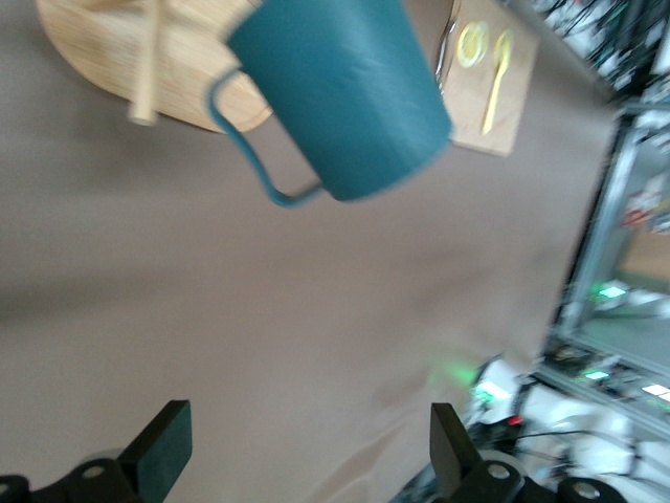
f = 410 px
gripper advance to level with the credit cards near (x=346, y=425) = Credit cards not visible
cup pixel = (x=341, y=94)
